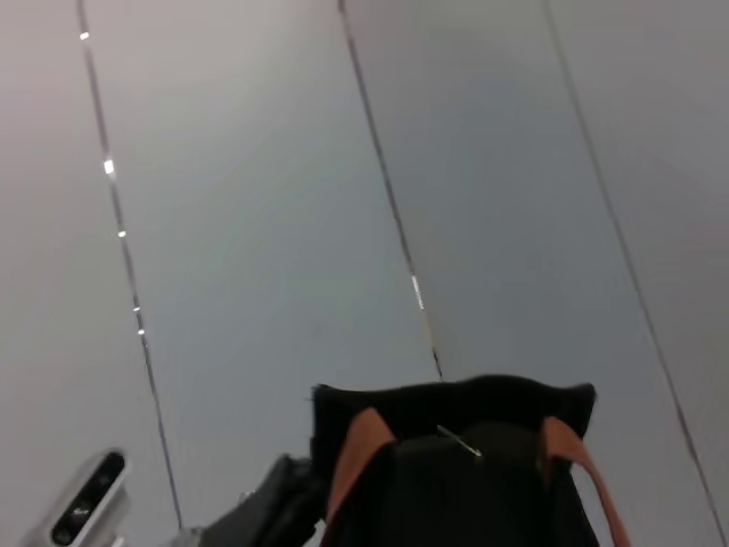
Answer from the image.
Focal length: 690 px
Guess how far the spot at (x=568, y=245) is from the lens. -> 0.856 m.
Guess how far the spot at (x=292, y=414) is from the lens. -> 0.922 m.
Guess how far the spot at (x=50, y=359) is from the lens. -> 0.833 m.
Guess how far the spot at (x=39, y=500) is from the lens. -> 0.799 m.
